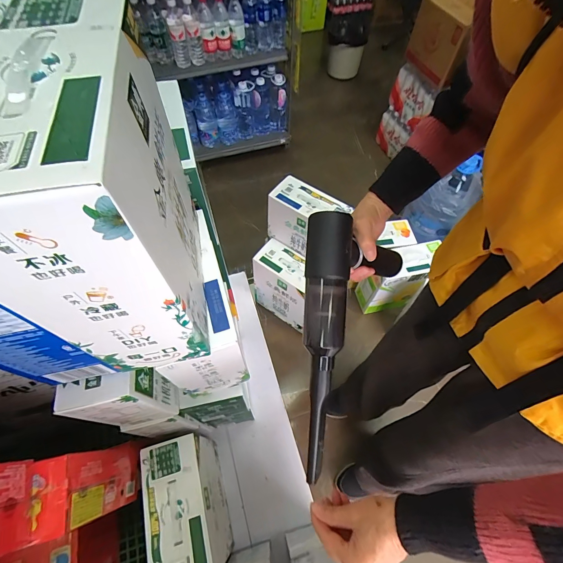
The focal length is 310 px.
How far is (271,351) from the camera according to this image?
3.942 ft

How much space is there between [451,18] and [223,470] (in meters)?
1.778

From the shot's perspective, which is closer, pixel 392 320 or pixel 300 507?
pixel 300 507

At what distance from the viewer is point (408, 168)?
1.435 feet

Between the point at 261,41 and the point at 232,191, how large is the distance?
2.184 feet

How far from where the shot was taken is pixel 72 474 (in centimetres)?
45.9

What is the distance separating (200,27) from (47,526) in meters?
1.529

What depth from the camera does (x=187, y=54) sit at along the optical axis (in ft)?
4.110

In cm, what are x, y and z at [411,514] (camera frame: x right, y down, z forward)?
(13.3, 23.8, 31.8)

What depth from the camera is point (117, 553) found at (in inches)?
30.22

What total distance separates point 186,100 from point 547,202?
1.608 meters

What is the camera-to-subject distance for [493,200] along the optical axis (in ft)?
0.859

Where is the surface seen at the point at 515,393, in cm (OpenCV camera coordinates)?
(27.8, 13.4, 36.9)

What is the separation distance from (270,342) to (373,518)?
878 mm

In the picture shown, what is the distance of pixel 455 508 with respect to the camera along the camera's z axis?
31.0 cm

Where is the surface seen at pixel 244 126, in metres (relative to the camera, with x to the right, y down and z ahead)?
(-0.189, -0.785, 1.576)

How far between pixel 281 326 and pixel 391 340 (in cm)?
61.0

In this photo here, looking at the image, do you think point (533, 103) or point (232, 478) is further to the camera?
point (232, 478)

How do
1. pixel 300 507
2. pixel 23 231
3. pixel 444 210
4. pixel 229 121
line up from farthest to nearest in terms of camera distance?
pixel 229 121
pixel 444 210
pixel 300 507
pixel 23 231

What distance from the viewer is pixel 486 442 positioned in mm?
477

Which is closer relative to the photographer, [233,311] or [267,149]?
[233,311]

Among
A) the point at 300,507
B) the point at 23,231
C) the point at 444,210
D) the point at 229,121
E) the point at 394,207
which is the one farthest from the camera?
the point at 229,121

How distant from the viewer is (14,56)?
0.228 meters
